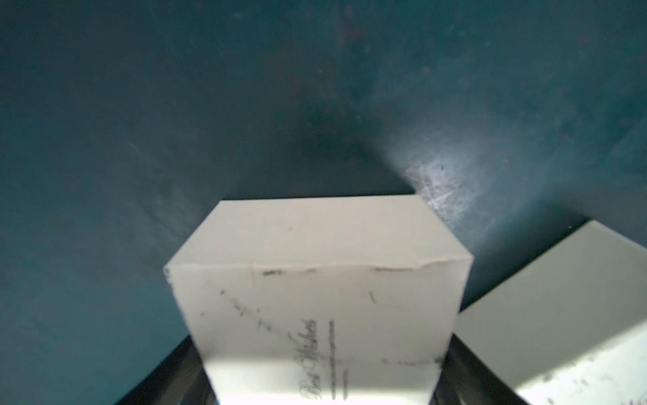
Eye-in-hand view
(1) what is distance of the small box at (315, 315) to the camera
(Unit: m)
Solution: Approx. 0.062 metres.
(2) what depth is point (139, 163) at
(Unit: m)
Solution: Approx. 0.082 metres.
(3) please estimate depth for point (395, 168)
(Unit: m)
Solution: Approx. 0.081 metres.
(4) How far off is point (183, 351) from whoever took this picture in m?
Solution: Approx. 0.071 metres.
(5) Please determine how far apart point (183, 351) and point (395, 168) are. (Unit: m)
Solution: Approx. 0.090 metres.
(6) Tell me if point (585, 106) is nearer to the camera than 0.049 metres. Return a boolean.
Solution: False
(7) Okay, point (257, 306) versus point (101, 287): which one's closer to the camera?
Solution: Point (257, 306).
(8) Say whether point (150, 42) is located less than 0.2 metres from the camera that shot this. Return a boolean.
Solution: True
